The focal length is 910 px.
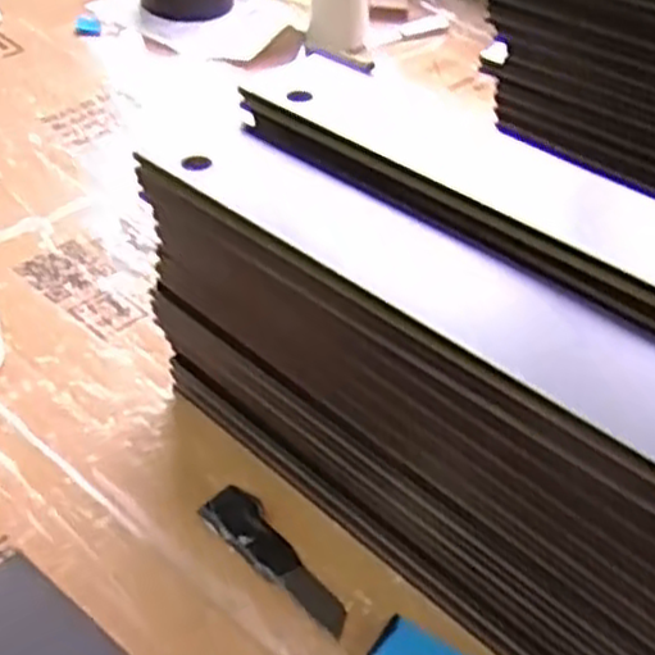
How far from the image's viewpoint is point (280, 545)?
46.9 centimetres

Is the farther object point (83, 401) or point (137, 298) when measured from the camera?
point (137, 298)

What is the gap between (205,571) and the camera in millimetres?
458

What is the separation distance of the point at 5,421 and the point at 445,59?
555mm

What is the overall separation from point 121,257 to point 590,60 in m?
0.35

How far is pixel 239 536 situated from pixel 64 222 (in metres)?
0.29

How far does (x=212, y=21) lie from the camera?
0.89 metres

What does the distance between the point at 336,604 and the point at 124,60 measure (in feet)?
1.94

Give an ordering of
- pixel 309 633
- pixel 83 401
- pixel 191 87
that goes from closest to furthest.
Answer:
1. pixel 309 633
2. pixel 83 401
3. pixel 191 87

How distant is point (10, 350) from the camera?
55.7 cm

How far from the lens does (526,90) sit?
2.033ft

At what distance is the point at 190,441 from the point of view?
52.4cm

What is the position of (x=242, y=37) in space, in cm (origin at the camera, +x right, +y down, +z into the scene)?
(-8.5, -29.3, 91.0)

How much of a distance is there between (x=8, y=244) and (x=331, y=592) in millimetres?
339

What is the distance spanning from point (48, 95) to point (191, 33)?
19.6 cm

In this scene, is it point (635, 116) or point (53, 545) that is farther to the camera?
point (635, 116)

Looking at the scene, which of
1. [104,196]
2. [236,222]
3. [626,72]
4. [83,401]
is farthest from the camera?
[104,196]

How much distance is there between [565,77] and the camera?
610mm

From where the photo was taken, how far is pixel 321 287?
1.269ft

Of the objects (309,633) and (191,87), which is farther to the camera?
(191,87)

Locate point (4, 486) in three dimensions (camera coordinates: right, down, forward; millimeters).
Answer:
(-168, 83, 487)

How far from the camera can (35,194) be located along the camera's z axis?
67.2cm

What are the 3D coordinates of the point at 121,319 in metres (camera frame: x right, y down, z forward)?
(-0.132, -0.005, 0.590)
